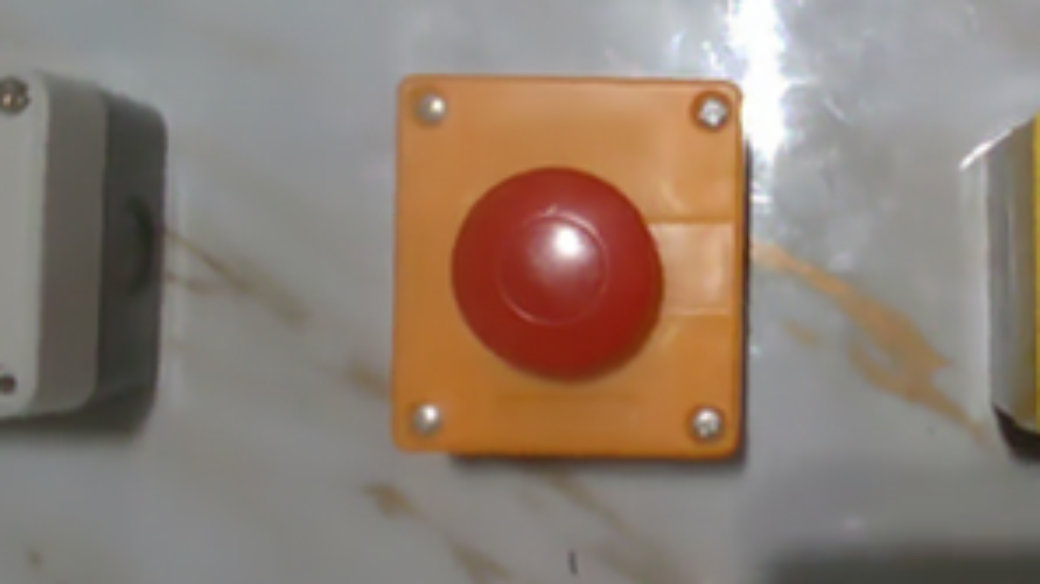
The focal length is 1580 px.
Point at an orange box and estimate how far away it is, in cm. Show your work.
Pixel: (646, 134)
Edges: (566, 456), (573, 79)
Size in pixels = sqrt((573 - 566)**2 + (456 - 79)**2) = 377 px
True size ~ 7.8 cm
Distance = focal length * true size / size in pixels = 1580 * 7.8 / 377 = 32.7 cm
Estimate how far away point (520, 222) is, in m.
0.303
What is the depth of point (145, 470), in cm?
38.9
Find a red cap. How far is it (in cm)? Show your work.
Pixel: (562, 278)
Edges: (453, 272), (660, 272)
Size in pixels = 660 - 453 = 207 px
True size ~ 3.9 cm
Distance = focal length * true size / size in pixels = 1580 * 3.9 / 207 = 29.8 cm
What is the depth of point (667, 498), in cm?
39.0
